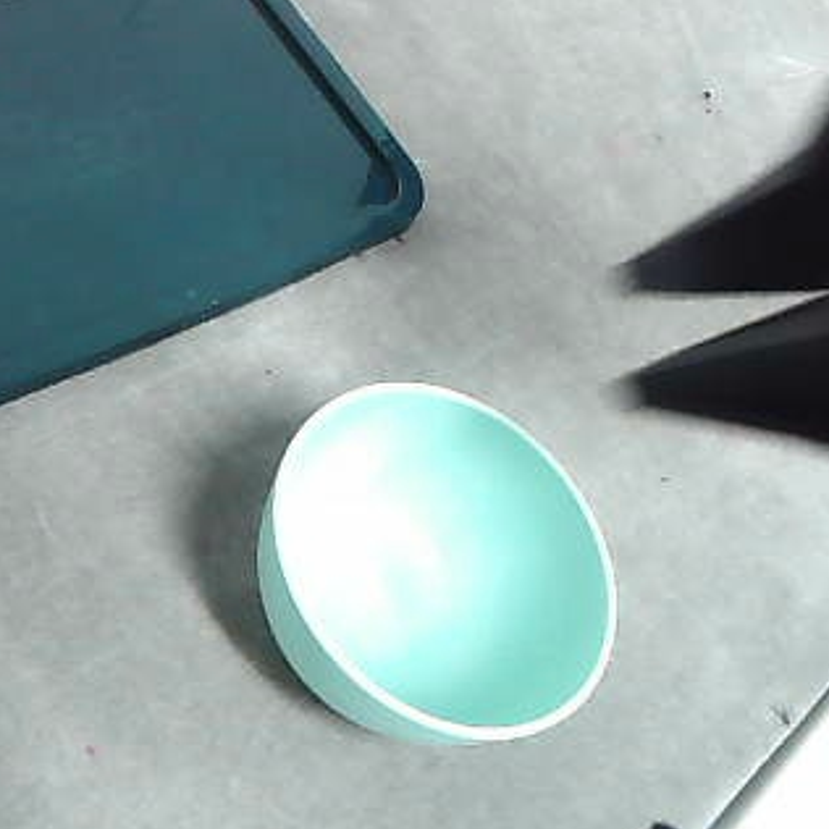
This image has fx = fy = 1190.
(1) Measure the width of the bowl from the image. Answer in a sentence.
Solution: I'd estimate 11.7 centimetres.
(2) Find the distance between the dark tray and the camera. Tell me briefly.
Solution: Looks like 42.4 centimetres.
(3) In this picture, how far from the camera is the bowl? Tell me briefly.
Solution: Estimated at 43.3 centimetres.
